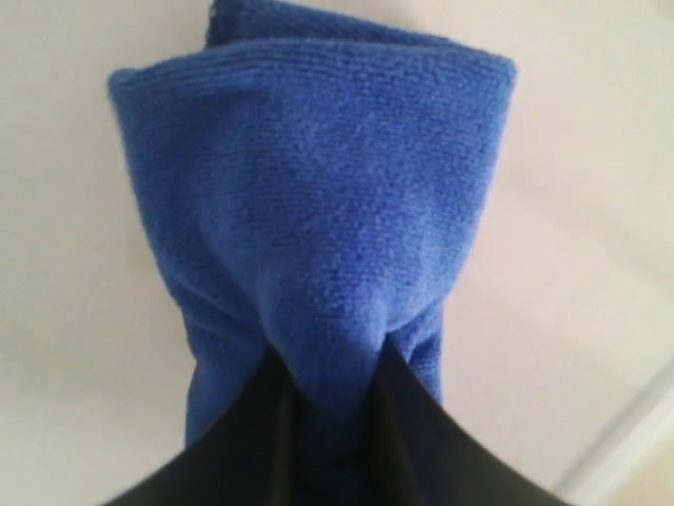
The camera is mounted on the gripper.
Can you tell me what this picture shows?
A close-up of a soft blue cloth, pinched together near the bottom, against a pale surface.
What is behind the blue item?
A plain, pale surface
Can you see whether the spot at pixel (x=379, y=224) or the point at (x=570, y=210) is farther from the camera? Answer in a sentence.
The point at (x=570, y=210) lies farther out.
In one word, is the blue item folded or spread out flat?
Folded
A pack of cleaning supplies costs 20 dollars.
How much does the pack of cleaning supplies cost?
The pack costs 20 dollars.
Which sits further from the lens, the blue cloth at (x=317, y=200) or the spot at pixel (x=517, y=102)? Answer in a sentence.
It would be the spot at pixel (x=517, y=102).
Say the depth of the spot at pixel (x=68, y=312). Tell me briefly.
Maybe 0.146 m.
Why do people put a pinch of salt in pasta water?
To season the pasta
